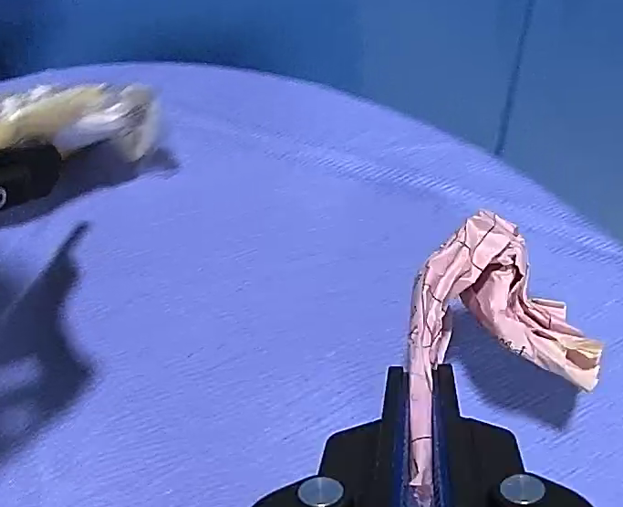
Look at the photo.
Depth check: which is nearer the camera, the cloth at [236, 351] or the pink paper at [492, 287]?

The pink paper.

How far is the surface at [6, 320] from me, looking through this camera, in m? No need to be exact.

0.17 m.

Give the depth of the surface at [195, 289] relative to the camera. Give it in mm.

176 mm.

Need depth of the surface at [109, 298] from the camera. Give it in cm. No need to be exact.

18 cm.

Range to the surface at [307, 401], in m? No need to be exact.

0.15 m.

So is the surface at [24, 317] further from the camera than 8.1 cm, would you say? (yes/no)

Yes.

